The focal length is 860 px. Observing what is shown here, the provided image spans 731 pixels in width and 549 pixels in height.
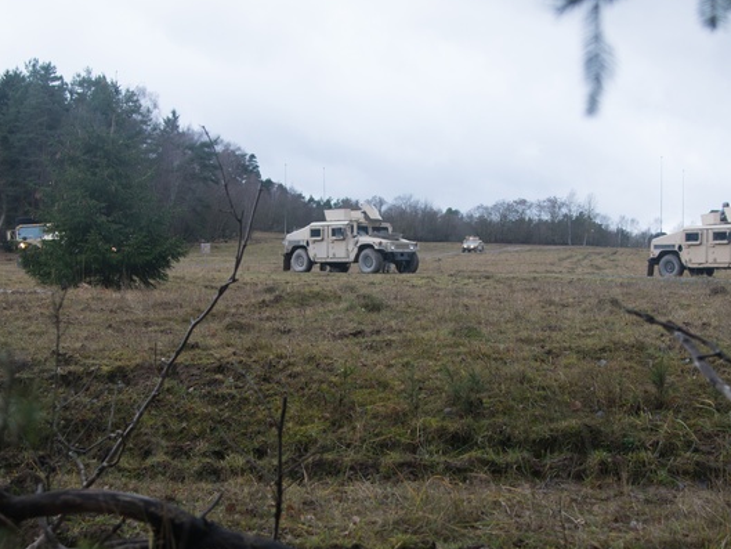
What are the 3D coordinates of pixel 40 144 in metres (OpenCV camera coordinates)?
(-7.20, -2.85, 19.40)

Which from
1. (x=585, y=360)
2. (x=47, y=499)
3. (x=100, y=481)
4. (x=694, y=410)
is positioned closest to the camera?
(x=47, y=499)

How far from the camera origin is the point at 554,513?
5675 mm

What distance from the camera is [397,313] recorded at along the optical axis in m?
12.2

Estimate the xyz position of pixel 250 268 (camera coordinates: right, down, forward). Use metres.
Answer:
(-3.99, -0.16, 30.12)

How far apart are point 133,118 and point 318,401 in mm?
11304

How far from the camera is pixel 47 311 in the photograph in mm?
12105

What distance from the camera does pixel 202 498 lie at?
6132 mm

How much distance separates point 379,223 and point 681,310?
20.0m

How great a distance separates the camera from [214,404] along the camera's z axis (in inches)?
314

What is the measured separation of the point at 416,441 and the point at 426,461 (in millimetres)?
347

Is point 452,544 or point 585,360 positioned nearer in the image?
point 452,544

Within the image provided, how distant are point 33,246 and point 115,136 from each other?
2828mm

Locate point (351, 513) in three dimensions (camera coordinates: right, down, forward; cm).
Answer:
(-9, 162, 573)

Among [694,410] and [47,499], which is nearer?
[47,499]

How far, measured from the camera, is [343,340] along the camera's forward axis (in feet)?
33.2

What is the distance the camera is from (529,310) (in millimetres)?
12528

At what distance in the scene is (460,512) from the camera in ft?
18.5

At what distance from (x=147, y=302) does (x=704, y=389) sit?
8.79 meters

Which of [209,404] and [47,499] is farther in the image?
[209,404]

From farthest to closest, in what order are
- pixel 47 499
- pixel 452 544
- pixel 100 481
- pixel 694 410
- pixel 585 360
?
pixel 585 360 → pixel 694 410 → pixel 100 481 → pixel 452 544 → pixel 47 499

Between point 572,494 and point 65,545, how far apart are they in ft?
12.1

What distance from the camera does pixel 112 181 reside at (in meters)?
16.6
